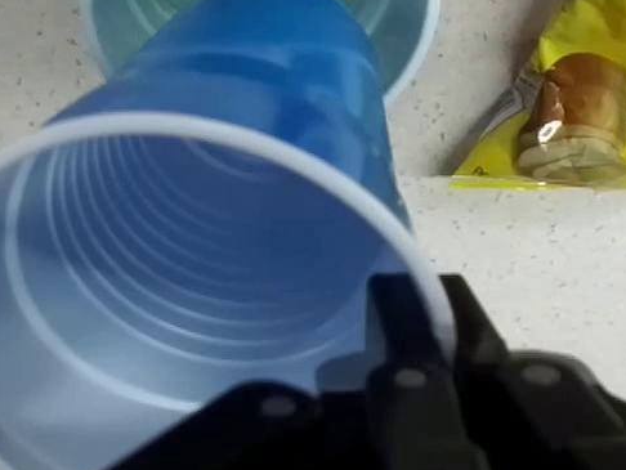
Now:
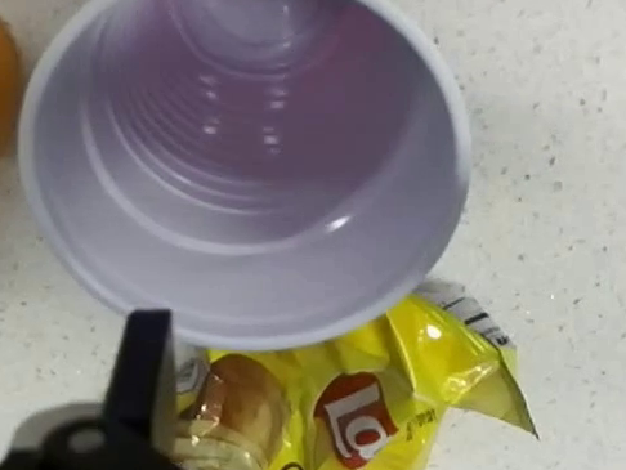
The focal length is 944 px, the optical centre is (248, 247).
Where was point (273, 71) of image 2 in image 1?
out of view
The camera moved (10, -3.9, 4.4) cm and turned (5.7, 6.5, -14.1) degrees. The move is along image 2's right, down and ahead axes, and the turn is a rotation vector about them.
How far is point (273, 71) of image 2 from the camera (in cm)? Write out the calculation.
Same point in image 1: out of view, so can't triangulate
Depth ≈ 29.0 cm
